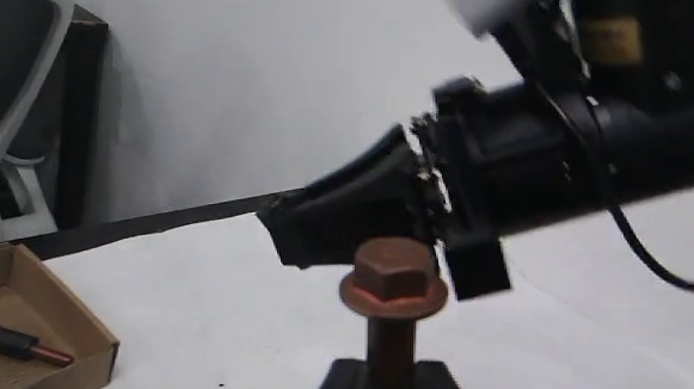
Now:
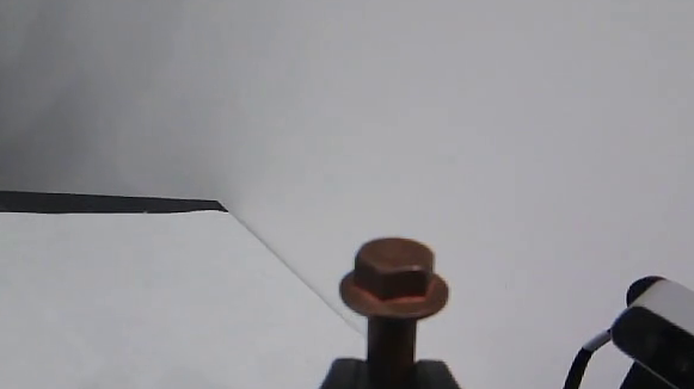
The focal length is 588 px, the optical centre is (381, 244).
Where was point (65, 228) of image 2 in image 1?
[238, 225]
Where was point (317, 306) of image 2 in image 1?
hidden
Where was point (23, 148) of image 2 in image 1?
[199, 171]
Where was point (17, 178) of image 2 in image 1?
[201, 197]
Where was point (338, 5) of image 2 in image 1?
out of view
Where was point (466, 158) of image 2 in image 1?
hidden
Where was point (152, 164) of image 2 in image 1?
[298, 157]
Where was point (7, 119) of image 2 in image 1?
[182, 151]
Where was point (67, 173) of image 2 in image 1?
[236, 183]
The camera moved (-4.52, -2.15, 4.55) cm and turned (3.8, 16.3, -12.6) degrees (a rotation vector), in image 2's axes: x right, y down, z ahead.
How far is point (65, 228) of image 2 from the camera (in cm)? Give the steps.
Match in image 1: (238, 225)
Lens distortion: small
With the camera's turn undone = (238, 225) rotated by (-3.8, -16.3, 12.6) degrees = (48, 210)
Disparity in y = 210 − 228 = -18 px
Pixels from centre = 210 − 244 = -34 px
Depth = (focal length × move down − pixels from centre × move ahead) ÷ disparity = (588 × (-2.15) − (-34) × 4.55) ÷ (-18) = (-1264.2 − (-154.7)) ÷ (-18) = -1109.5 ÷ (-18) = 61.6 cm
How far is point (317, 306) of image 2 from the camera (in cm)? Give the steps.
Match in image 1: hidden, so can't triangulate
Depth by eye ≈ 79.9 cm
